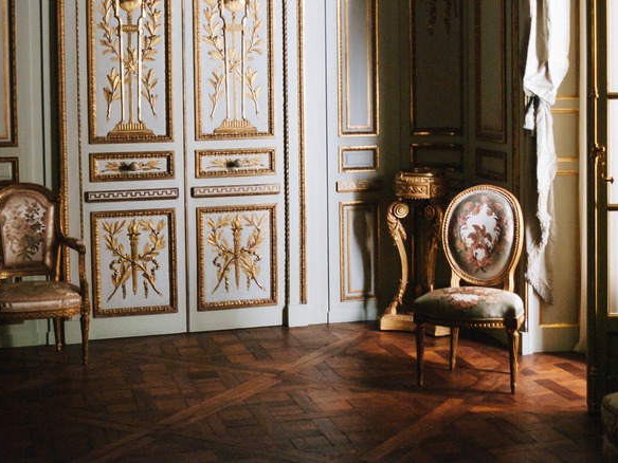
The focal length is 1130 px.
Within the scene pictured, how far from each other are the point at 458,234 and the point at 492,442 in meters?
1.28

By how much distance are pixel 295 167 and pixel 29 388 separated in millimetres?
1926

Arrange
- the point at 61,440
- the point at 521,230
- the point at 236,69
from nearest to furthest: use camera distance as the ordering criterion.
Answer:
the point at 61,440
the point at 521,230
the point at 236,69

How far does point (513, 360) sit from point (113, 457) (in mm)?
1741

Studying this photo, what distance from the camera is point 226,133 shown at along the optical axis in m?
6.01

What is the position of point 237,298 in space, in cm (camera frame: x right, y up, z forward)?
(-39, -36, 612)

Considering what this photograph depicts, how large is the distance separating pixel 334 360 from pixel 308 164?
4.09 ft

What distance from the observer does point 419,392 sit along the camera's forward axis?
4852 mm

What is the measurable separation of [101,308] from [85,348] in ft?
1.72

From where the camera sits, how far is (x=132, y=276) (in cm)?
592

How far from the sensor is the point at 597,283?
4.32 meters

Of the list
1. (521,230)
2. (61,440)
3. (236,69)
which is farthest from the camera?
(236,69)

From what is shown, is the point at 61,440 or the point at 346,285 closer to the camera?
the point at 61,440

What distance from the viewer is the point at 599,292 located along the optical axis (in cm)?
432

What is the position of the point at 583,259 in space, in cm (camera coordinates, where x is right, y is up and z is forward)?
(133, -14, 545)

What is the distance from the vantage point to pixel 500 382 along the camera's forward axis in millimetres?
5002

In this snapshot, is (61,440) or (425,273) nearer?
(61,440)

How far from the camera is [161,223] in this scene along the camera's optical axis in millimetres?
5945

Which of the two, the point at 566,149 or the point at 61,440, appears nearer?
the point at 61,440

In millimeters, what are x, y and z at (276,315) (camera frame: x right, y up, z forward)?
(-177, -461, 6202)

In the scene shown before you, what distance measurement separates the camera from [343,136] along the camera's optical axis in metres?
6.23

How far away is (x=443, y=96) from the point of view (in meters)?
6.14

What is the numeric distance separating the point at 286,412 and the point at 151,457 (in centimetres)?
71
